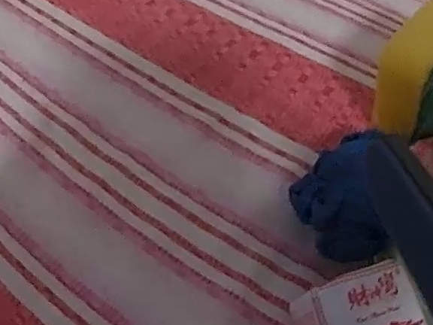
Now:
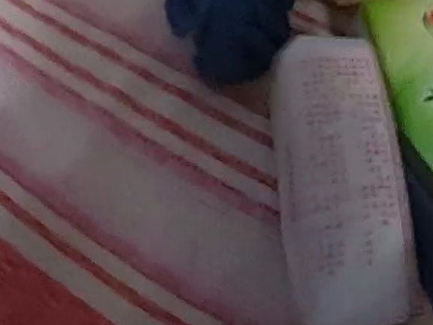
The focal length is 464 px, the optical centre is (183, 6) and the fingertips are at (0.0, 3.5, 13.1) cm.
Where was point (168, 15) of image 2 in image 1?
[296, 217]
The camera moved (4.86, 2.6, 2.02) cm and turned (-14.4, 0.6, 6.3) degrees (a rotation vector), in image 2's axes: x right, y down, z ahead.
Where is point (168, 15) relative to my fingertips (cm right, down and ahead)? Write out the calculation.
Same point in image 1: (296, 217)
Lens distortion: too large to triangulate
Depth: about 13.9 cm
Right of the camera = (x - centre x) * depth / focal length = (168 - 183) * 13.9 / 464 = -0.4 cm
Down from the camera = (y - centre y) * depth / focal length = (15 - 6) * 13.9 / 464 = 0.3 cm
From the fingertips = (right, down, depth) - fingertips = (-0.4, 0.3, 13.9) - (0.0, 3.5, 13.1) = (-0.4, -3.2, 0.8) cm
Would the fingertips close on that exact spot? no
